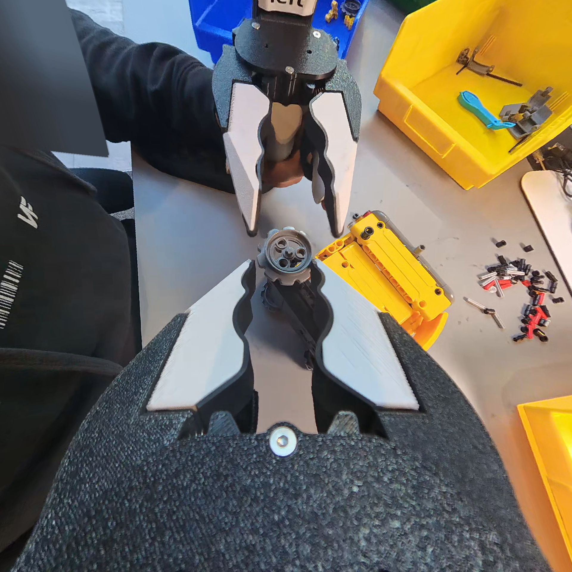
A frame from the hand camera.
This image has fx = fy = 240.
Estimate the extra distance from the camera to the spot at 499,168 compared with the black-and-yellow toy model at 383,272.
11.1 cm

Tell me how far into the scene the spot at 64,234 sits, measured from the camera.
19.8 cm

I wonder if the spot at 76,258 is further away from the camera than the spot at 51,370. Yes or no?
yes

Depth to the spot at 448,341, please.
28.1 cm

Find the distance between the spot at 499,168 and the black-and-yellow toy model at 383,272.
25.4 cm

